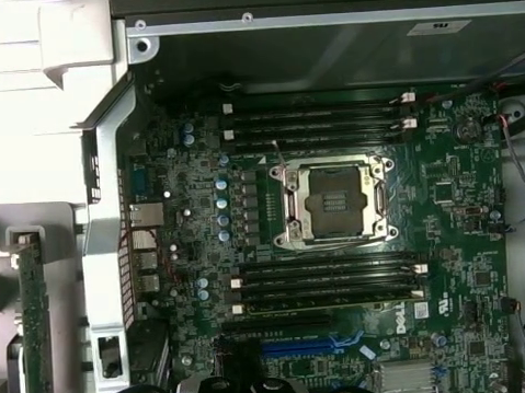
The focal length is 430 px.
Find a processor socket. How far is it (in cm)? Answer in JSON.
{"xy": [334, 195], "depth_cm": 34.6}
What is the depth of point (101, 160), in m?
0.213
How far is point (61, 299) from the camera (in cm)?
36.4
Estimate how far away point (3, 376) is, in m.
0.363
